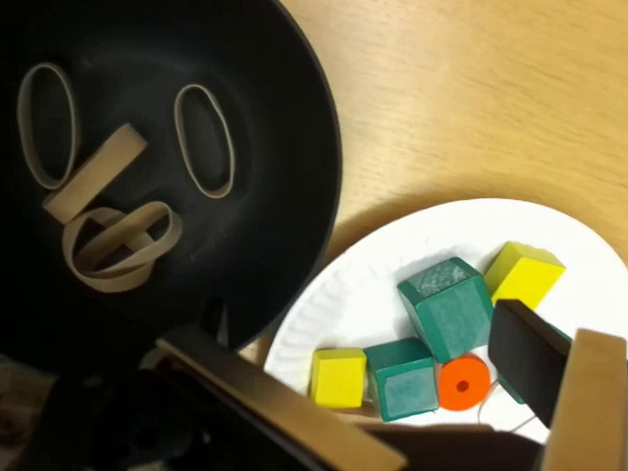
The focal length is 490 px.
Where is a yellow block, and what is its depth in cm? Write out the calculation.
Position in the image: (521, 277)
Endpoints: (495, 260), (546, 294)
Apparent span = sqrt((546 - 495)**2 + (294 - 260)**2) = 61 px
Physical span ~ 3.1 cm
Depth = focal length * physical span / apparent span = 490 * 3.1 / 61 = 24.9 cm
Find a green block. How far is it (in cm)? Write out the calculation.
Position in the image: (443, 294)
Endpoints: (432, 267), (469, 350)
Apparent span = sqrt((469 - 432)**2 + (350 - 267)**2) = 91 px
Physical span ~ 4.7 cm
Depth = focal length * physical span / apparent span = 490 * 4.7 / 91 = 25.3 cm
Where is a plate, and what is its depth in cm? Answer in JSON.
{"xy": [348, 314], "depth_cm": 27.2}
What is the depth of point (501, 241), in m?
0.26
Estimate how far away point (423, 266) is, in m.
0.27
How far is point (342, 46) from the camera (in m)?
0.24
